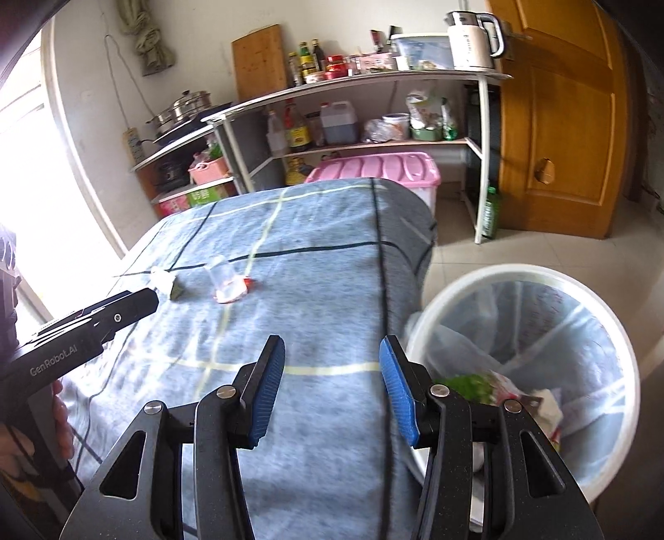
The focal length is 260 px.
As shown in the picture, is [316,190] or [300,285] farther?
[316,190]

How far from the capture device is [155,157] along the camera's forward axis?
975 mm

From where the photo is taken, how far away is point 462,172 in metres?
1.14

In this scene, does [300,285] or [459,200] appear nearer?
[300,285]

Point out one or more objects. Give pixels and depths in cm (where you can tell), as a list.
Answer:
- white trash bin (614,332)
- wrapper (166,285): 30.0 cm
- cup (226,283): 29.0 cm

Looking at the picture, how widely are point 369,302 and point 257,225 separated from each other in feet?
0.80

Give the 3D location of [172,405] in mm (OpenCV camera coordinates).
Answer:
(-146, 117, 182)

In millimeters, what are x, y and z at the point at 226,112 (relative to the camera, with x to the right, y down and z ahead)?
(-424, -684, 820)

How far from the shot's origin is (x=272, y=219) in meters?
0.39

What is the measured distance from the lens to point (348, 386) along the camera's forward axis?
0.17 metres

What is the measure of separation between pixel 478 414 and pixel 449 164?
1370mm

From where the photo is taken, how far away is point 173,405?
18.3cm

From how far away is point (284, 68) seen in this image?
943mm

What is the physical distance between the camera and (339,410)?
160 millimetres

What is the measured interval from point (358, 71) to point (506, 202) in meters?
0.90

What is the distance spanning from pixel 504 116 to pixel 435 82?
1.048ft

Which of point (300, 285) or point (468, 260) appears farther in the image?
point (468, 260)

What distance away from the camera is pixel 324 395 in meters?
0.17
